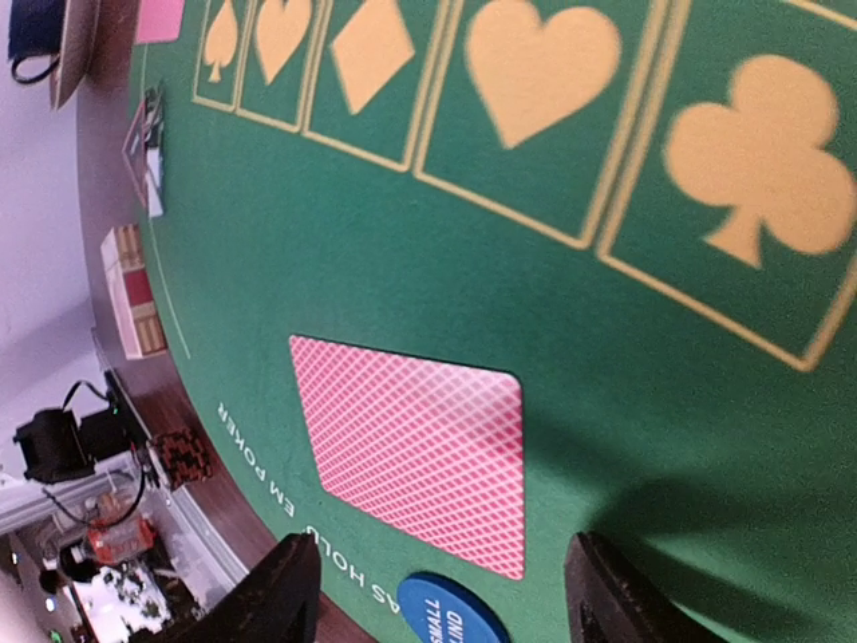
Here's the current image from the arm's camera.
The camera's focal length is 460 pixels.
(1) tell me up or down in the wrist image to point at the blue poker chip
Solution: Down.
(2) side-to-side offset of the pink-backed card at <418, 438> from fingertips
Measure in metres.
Solution: 0.006 m to the left.
(3) What advance is still needed to bring the fingertips level with the blue poker chip? Measure in metres.
Solution: 0.019 m.
(4) find the forward offset of the pink-backed card at <418, 438> from the fingertips along the tool axis
Measure in metres.
Solution: 0.035 m.
